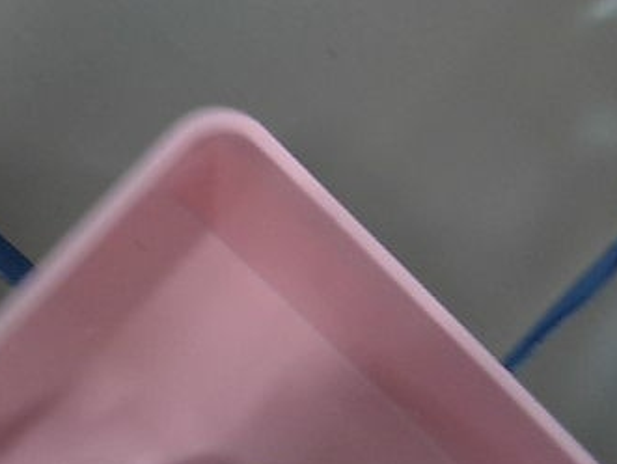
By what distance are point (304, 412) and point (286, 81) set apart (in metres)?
0.118

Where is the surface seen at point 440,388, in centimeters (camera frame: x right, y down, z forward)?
(4.2, 5.0, 27.8)

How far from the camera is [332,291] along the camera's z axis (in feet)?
0.915

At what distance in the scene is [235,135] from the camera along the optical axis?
260 mm

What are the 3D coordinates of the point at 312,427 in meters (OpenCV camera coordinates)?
(0.001, 0.071, 0.310)

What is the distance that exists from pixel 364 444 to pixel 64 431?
0.360 ft

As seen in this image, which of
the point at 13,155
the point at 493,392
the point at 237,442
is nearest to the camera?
the point at 493,392

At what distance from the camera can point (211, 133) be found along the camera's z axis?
265 mm

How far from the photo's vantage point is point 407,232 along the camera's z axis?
0.323 meters

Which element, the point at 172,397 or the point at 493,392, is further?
the point at 172,397

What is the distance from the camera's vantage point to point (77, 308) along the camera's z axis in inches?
11.12

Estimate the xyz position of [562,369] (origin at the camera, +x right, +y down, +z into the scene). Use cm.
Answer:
(9.9, 5.4, 34.6)

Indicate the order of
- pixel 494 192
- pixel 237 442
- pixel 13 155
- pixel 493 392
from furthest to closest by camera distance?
pixel 494 192 > pixel 237 442 > pixel 13 155 > pixel 493 392

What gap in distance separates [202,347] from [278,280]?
35 millimetres

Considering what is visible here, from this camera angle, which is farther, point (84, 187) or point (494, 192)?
point (494, 192)

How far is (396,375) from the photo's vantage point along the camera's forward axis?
0.980 feet

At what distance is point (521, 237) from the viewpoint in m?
0.339

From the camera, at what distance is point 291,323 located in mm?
308

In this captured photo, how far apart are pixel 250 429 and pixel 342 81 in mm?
128

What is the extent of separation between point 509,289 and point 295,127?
0.342 feet

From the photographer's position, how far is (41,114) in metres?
0.281

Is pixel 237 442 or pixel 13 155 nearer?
pixel 13 155

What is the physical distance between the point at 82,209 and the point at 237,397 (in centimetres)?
8.5
